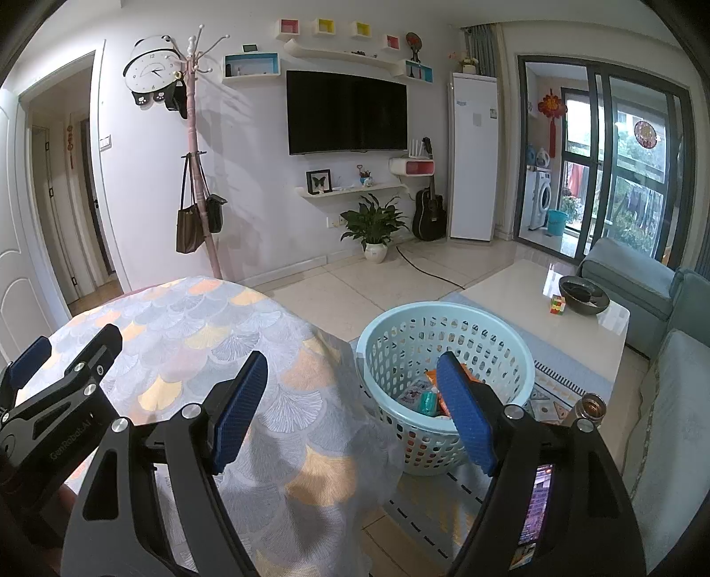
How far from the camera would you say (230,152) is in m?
1.45

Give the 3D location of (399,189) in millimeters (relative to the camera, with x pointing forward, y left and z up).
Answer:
(2299, -395, 885)

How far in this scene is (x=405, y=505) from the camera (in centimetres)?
36.8

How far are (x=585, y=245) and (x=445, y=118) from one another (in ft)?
6.31

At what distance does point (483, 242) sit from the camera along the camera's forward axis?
8.371 ft

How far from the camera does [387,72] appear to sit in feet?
5.67

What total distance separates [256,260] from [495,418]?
1945 millimetres

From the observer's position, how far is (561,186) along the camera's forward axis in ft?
9.72

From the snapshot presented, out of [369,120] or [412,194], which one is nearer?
[369,120]

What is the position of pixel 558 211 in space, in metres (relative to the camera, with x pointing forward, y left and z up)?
(2.884, -2.824, 1.068)

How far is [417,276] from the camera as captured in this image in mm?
1946

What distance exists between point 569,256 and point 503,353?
2711mm

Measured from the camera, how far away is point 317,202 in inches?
76.23

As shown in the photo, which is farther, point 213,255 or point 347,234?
point 347,234

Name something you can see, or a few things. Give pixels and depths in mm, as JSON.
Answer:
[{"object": "rug", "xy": [555, 382], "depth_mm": 555}, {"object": "trash", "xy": [428, 393], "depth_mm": 425}, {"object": "low white table", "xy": [510, 289], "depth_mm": 991}, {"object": "colour cube", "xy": [557, 305], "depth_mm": 810}, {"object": "dark bowl", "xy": [584, 295], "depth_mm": 819}, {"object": "pale blue perforated basket", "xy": [444, 311], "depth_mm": 464}]

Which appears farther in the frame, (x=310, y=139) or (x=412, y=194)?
(x=412, y=194)

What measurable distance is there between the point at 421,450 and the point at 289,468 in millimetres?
249

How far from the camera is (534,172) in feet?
8.64
